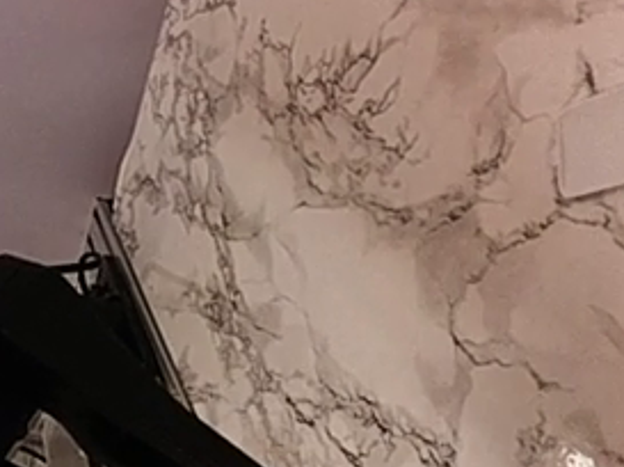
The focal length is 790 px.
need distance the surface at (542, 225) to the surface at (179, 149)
distance from the surface at (542, 225) to the surface at (179, 149) is roughly 38.1 cm
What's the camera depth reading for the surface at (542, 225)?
Along the camera's viewing axis, the surface at (542, 225) is 23.6 cm out.
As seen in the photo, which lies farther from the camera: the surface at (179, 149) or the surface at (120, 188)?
Checking the surface at (179, 149) against the surface at (120, 188), the farther from the camera turns out to be the surface at (120, 188).
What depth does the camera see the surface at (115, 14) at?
In this image, the depth of the surface at (115, 14) is roughly 72.4 cm.
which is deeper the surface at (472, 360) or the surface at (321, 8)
Out of the surface at (472, 360) and the surface at (321, 8), the one further from the camera is the surface at (321, 8).
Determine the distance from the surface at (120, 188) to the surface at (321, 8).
Between the surface at (120, 188) and the surface at (321, 8), the distance is 37.8 cm.
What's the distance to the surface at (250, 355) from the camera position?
The surface at (250, 355) sits 40.6 cm from the camera.
